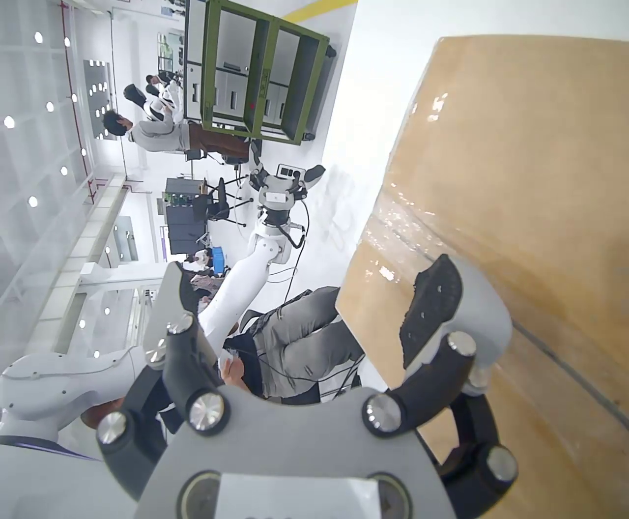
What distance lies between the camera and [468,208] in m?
0.122

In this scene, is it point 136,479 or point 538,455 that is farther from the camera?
point 538,455

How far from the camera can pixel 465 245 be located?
0.126 meters

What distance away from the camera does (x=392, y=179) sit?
0.546 feet

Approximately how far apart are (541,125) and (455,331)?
0.324 feet

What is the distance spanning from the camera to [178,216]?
4.765m

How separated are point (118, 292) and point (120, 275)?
347 millimetres

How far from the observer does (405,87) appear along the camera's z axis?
13.05 inches

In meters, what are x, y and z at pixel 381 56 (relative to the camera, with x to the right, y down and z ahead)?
(0.131, -0.327, 0.366)

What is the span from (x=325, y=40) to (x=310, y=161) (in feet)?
2.581

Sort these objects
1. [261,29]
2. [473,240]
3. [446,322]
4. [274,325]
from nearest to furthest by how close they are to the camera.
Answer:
[446,322]
[473,240]
[274,325]
[261,29]

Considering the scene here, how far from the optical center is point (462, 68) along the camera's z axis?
0.116 metres

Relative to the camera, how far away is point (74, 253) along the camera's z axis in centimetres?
453.1

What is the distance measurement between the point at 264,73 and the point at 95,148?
5.859m

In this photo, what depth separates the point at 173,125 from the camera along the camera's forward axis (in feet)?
7.749

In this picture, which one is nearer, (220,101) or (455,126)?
(455,126)

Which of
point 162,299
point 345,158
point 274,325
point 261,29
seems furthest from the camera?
point 261,29

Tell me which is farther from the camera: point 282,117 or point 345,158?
point 282,117

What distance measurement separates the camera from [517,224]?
0.336 ft

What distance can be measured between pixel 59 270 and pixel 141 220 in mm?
1767

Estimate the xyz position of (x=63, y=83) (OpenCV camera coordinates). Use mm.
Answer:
(-4948, -3535, 4358)

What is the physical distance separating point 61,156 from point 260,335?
20.848 ft

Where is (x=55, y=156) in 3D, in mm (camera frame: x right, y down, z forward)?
(-4915, -1948, 4349)
